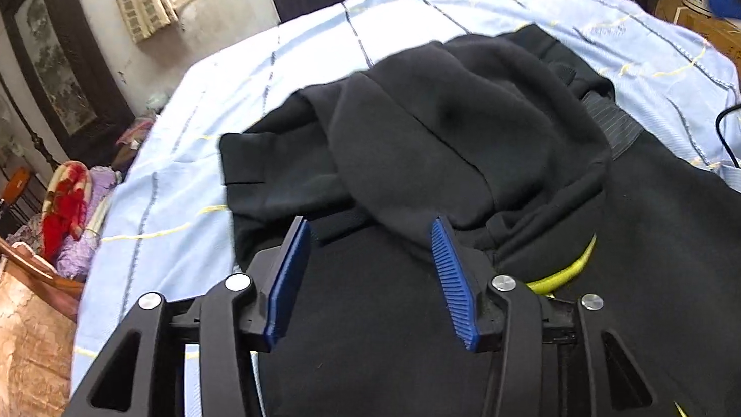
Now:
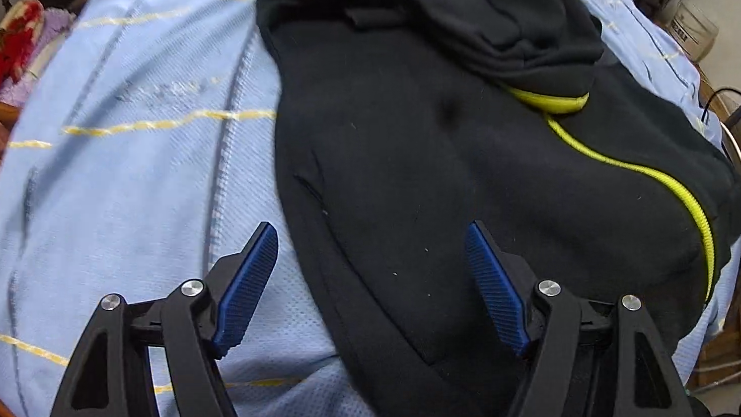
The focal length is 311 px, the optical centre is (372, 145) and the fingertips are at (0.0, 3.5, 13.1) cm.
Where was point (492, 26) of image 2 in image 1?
[457, 201]
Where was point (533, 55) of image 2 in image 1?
[507, 236]
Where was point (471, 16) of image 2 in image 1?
[427, 197]
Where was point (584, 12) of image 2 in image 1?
[580, 101]
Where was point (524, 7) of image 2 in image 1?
[498, 146]
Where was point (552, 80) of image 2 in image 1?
[540, 256]
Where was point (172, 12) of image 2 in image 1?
[173, 228]
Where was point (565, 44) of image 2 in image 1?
[559, 179]
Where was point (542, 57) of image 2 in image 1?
[521, 233]
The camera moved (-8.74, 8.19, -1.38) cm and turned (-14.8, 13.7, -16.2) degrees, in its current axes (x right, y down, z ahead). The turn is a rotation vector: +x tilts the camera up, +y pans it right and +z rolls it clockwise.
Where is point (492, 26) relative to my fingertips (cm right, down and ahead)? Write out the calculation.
Same point in image 1: (457, 201)
Lens distortion: too large to triangulate
Estimated depth ≈ 20.9 cm
Right of the camera ≈ 9.0 cm
Down from the camera ≈ -8.9 cm
From the fingertips = (right, down, depth) − fingertips = (9.0, -8.9, 20.9) − (0.0, 3.5, 13.1) = (9.0, -12.4, 7.8) cm
Would the fingertips close on that exact spot? no
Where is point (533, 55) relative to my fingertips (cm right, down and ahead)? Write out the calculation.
Same point in image 1: (507, 236)
Lens distortion: too large to triangulate
Estimated depth ≈ 19.1 cm
Right of the camera ≈ 11.3 cm
Down from the camera ≈ -6.4 cm
From the fingertips = (right, down, depth) − fingertips = (11.3, -6.4, 19.1) − (0.0, 3.5, 13.1) = (11.3, -9.9, 6.0) cm
Would the fingertips close on that exact spot? no
